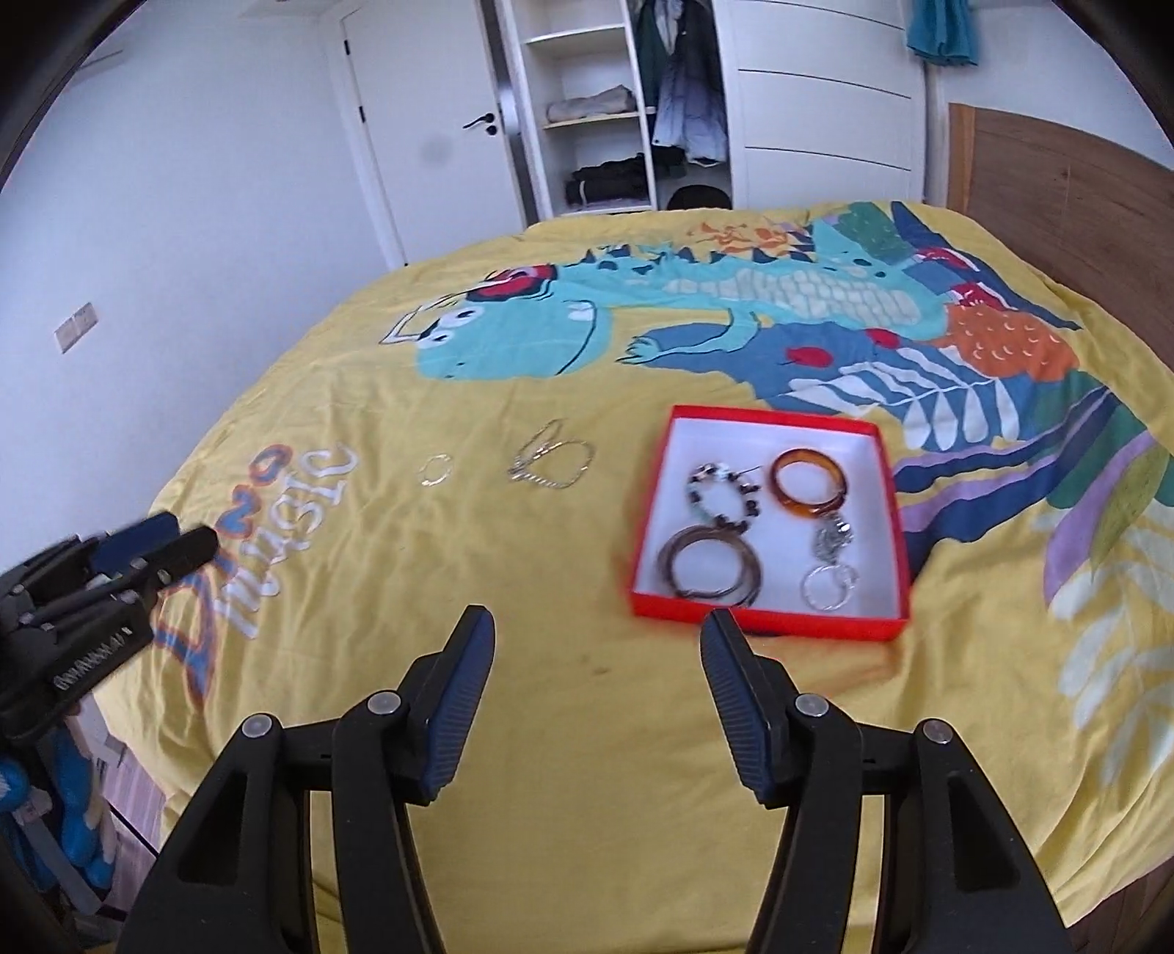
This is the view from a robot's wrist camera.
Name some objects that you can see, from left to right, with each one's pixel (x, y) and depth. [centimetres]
black and white beaded bracelet: [708, 472], 40.0 cm
amber bracelet: [750, 576], 33.1 cm
brown bangle: [816, 510], 35.4 cm
silver ring: [846, 576], 31.4 cm
red and white box: [877, 608], 28.5 cm

